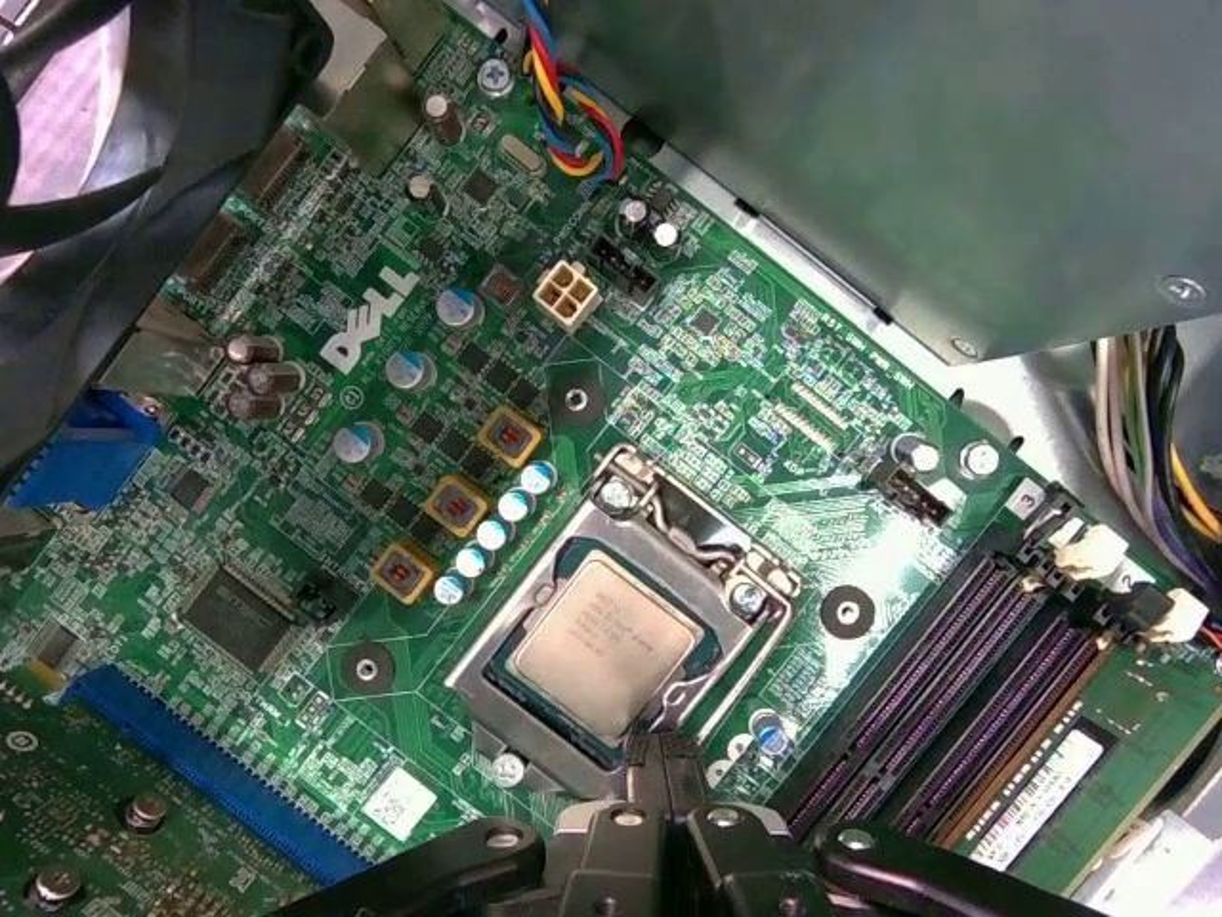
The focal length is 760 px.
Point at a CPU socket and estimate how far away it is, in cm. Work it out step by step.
Location: (652, 591)
Edge pixels: (527, 778), (717, 514)
Size in the image = sqrt((717 - 527)**2 + (778 - 514)**2) = 325 px
True size ~ 7.1 cm
Depth = focal length * true size / size in the image = 760 * 7.1 / 325 = 16.6 cm
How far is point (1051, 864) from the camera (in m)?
0.140
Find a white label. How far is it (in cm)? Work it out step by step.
Location: (396, 807)
Edge pixels: (382, 826), (417, 781)
Size in the image = sqrt((417 - 382)**2 + (826 - 781)**2) = 57 px
True size ~ 1.3 cm
Depth = focal length * true size / size in the image = 760 * 1.3 / 57 = 17.3 cm
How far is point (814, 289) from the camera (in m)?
0.168
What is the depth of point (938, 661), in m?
0.163
